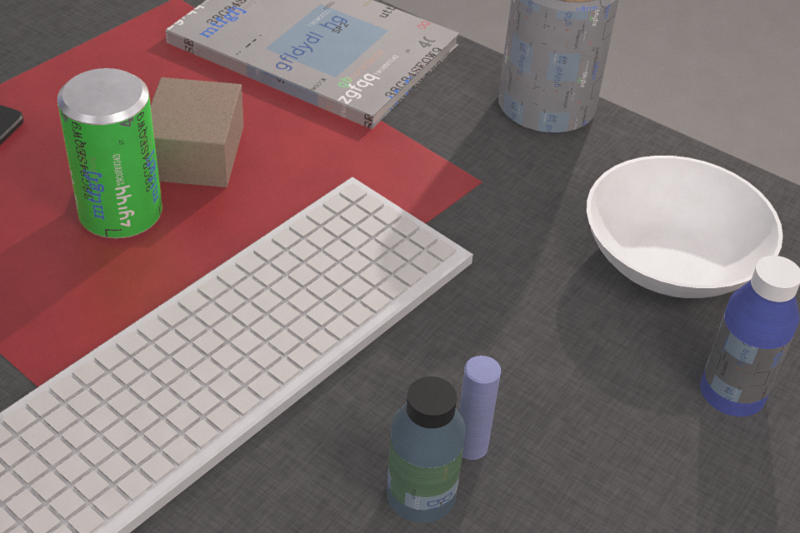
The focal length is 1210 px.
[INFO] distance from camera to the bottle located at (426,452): 73.6 centimetres
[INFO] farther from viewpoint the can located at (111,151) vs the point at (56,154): The point at (56,154)
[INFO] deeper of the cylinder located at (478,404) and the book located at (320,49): The book
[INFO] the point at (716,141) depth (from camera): 240.5 centimetres
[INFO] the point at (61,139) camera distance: 104.1 centimetres
